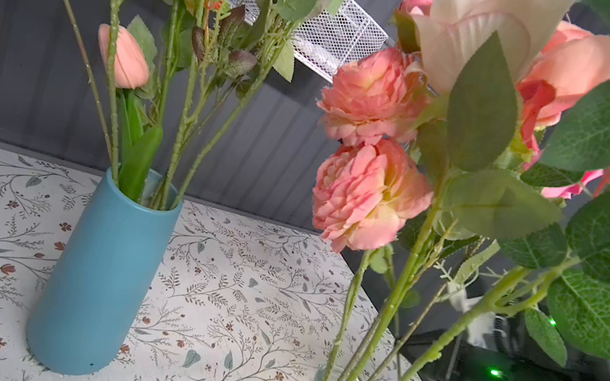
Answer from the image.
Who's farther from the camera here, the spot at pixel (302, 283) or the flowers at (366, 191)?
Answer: The spot at pixel (302, 283) lies farther out.
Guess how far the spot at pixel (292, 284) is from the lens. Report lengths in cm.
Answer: It's about 75.1cm away.
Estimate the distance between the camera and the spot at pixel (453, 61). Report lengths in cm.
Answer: Somewhere near 20.4cm.
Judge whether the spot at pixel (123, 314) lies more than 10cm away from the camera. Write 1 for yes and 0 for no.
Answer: 1
